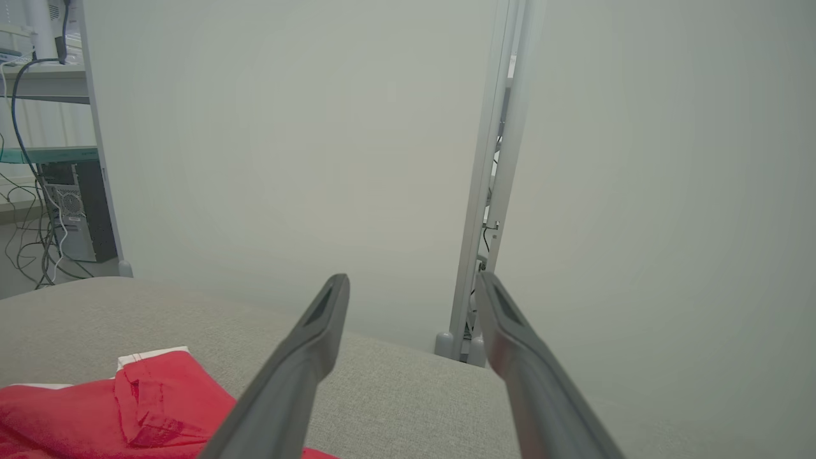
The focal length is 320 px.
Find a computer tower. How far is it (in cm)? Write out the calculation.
Position in the image: (74, 183)
Edges: (69, 162), (87, 261)
Size in the image = sqrt((87 - 69)**2 + (261 - 162)**2) = 101 px
Real size ~ 45.0 cm
Distance from the camera = focal length * real size / size in the image = 320 * 45.0 / 101 = 142.6 cm
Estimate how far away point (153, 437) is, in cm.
20.6
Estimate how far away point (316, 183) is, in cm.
67.9
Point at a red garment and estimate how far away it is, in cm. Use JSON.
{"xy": [143, 415], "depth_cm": 21.2}
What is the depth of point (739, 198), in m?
0.48
